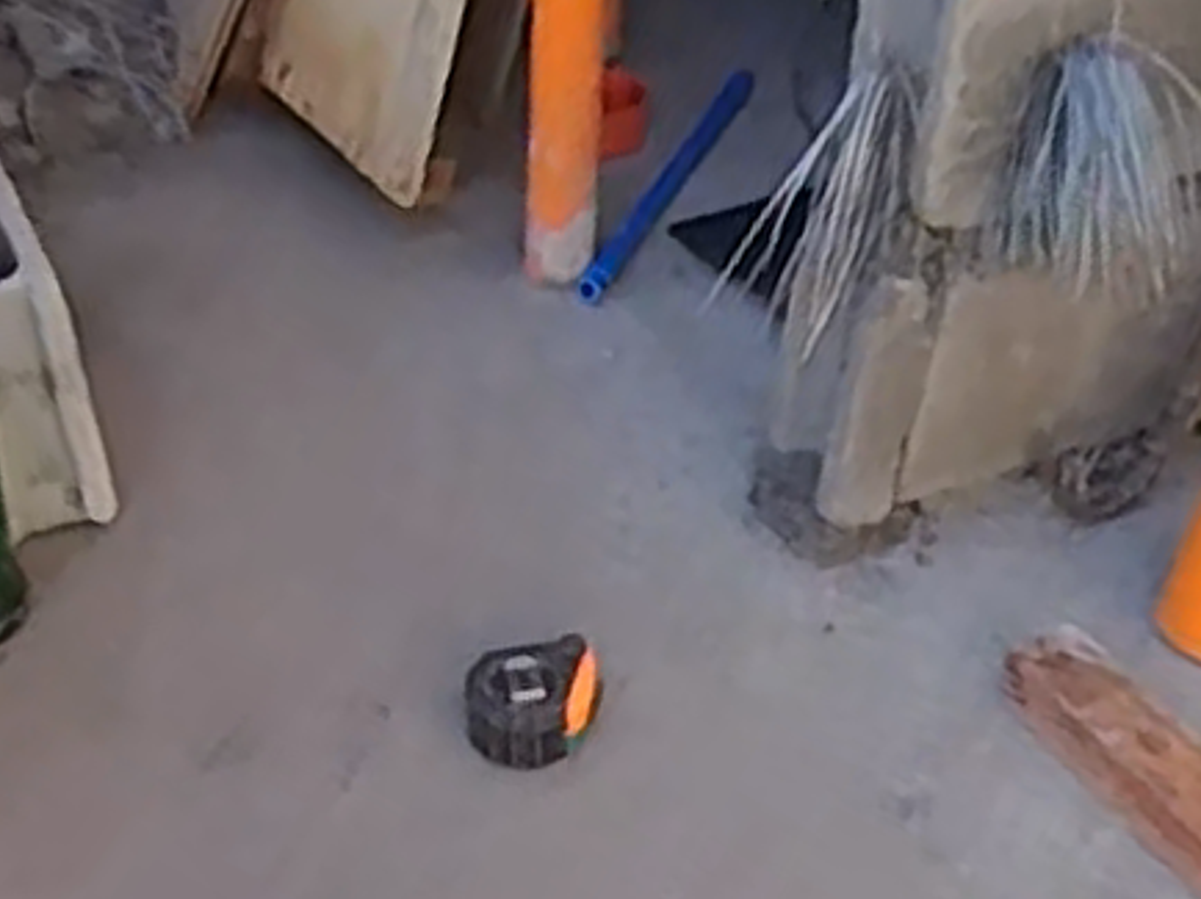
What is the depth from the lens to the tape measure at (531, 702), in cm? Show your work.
Opposite edges: (462, 695), (601, 695)
Actual size across the line of sight ~ 8.9 cm
Size in pixels = 601 - 462 = 139 px
Focal length ~ 1710 px
Distance from the camera = focal length * actual size / size in pixels = 1710 * 8.9 / 139 = 109.5 cm
